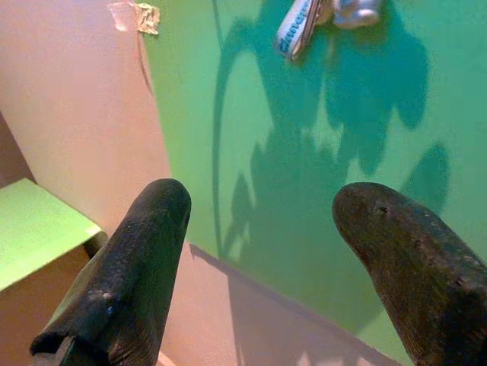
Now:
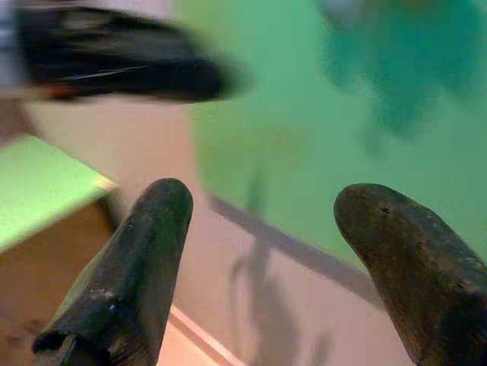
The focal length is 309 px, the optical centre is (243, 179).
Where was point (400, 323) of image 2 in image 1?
on the gripper
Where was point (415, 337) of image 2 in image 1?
on the gripper
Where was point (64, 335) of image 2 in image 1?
on the gripper
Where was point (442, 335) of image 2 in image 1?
on the gripper
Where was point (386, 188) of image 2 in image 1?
on the gripper
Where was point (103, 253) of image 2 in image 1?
on the gripper
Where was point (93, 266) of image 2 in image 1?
on the gripper
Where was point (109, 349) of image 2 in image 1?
on the gripper
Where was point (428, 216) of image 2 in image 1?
on the gripper
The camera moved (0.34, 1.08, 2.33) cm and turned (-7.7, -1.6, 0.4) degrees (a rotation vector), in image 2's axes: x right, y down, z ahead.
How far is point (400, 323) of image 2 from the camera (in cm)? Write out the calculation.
In image 1: it moves with the camera, so can't triangulate
Estimated depth ≈ 7.4 cm
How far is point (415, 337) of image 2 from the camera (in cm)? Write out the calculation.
In image 1: it moves with the camera, so can't triangulate
Estimated depth ≈ 6.8 cm
